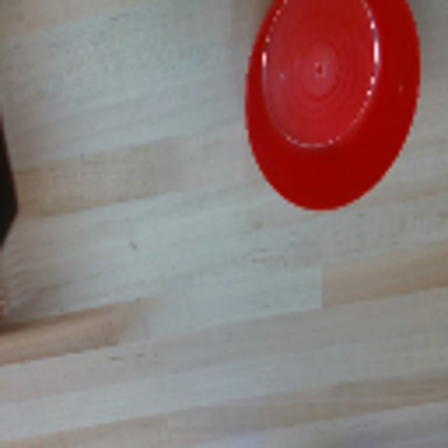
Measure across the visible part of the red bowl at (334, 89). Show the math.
Actual span: about 12.2 cm
Edges: (246, 105), (414, 105)
Span in the image = 414 - 246 = 168 px
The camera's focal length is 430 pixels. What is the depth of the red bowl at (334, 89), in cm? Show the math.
Depth = focal length * actual span / span in the image = 430 * 12.2 / 168 = 31.2 cm
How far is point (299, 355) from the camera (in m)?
0.423
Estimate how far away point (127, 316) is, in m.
0.405
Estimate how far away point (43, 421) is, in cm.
44.9
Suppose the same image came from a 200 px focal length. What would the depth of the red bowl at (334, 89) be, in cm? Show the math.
Depth = focal length * actual span / span in the image = 200 * 12.2 / 168 = 14.5 cm
